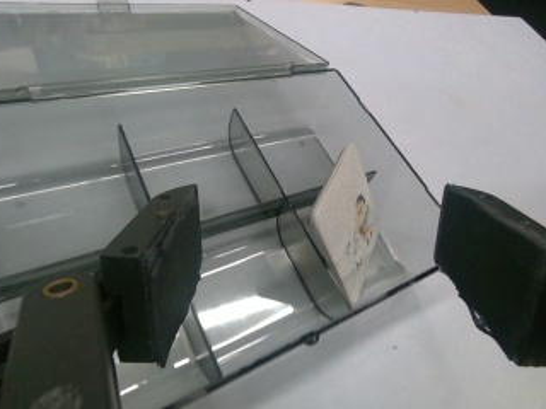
Which is farther out, the surface at (173, 21) or the small white card at (347, 224)?
The surface at (173, 21) is further.
Estimate the distance that separates the small white card at (347, 224) and the surface at (284, 108). Measure in meters.
I get 0.088 m.
Is the surface at (253, 89) less than 0.1 m from the camera? Return a boolean.
false
What's the length of the vector from the surface at (253, 89) to the surface at (217, 314), in meters?
About 0.117 m.
Roughly how much farther back than the surface at (46, 253) is the surface at (383, 101), in meters?
0.132 m.
Which one is deeper in the image, the surface at (284, 108) or the surface at (456, 353)?
Farther: the surface at (284, 108)
Along the viewing direction, how far away is the surface at (217, 314), in meters?
Looks like 0.163 m.
Not the pixel distance, the real one: how far is the surface at (383, 101) from the surface at (46, 253), in meters?
Close to 0.245 m.
